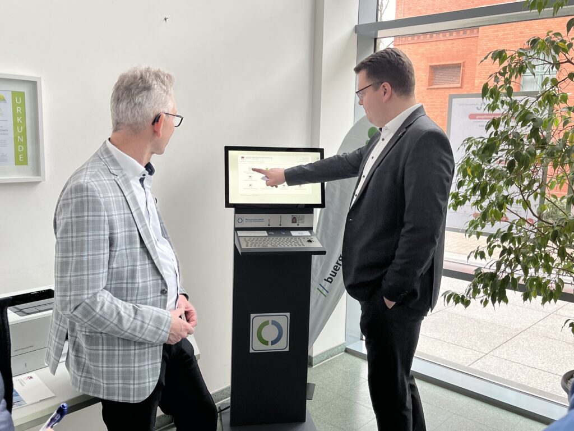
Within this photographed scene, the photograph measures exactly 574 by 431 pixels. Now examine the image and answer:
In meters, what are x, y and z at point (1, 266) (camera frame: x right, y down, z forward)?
(-1.12, 0.20, 1.92)

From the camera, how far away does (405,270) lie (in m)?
1.83

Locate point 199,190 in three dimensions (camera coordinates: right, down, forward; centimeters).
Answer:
(-48, -14, 267)

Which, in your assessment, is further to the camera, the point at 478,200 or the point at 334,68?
the point at 334,68

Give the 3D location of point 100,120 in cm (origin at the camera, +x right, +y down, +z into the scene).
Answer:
(-84, -42, 219)

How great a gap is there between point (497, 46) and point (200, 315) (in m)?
2.38

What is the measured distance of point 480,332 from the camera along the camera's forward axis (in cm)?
340

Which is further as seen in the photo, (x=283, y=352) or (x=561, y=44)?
(x=283, y=352)

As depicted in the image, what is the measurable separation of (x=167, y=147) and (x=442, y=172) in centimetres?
136

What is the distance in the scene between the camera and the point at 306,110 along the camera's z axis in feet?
10.6

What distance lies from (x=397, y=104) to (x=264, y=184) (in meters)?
0.76

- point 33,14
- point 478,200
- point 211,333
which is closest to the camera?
point 33,14

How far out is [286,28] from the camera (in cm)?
300

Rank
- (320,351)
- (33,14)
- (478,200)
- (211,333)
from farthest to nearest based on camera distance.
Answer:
(320,351), (211,333), (478,200), (33,14)

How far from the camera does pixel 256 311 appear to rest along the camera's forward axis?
243 centimetres

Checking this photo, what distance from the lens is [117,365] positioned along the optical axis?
1516mm

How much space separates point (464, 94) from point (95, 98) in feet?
7.20

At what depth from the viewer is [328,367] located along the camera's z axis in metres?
3.44

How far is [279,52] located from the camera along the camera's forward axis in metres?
2.99

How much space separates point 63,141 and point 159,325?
3.33ft

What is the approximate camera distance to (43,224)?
2.04 m

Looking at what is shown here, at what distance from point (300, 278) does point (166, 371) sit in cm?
86

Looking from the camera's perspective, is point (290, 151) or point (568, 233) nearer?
point (568, 233)
